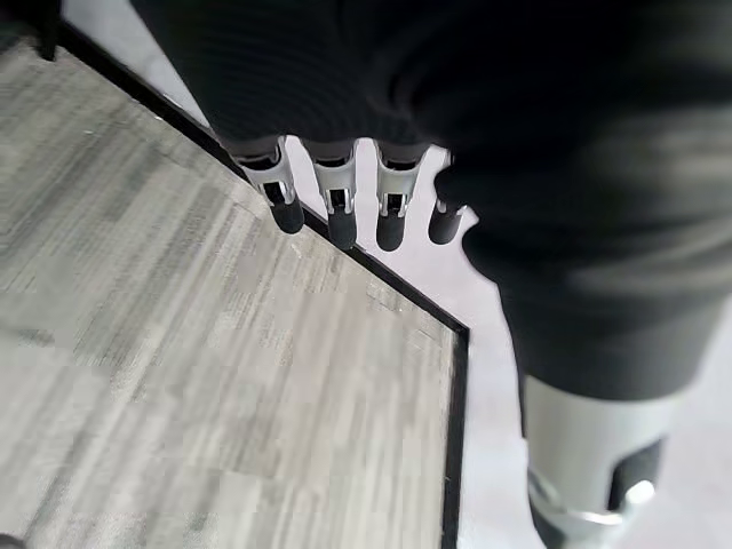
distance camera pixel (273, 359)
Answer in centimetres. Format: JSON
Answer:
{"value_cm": 75}
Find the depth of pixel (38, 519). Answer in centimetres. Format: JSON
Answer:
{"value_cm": 46}
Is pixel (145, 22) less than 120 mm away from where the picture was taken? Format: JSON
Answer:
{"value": true}
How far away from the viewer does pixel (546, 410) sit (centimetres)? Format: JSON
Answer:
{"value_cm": 8}
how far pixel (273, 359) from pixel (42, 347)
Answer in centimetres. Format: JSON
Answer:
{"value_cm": 36}
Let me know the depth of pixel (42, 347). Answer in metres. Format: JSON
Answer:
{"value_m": 0.51}
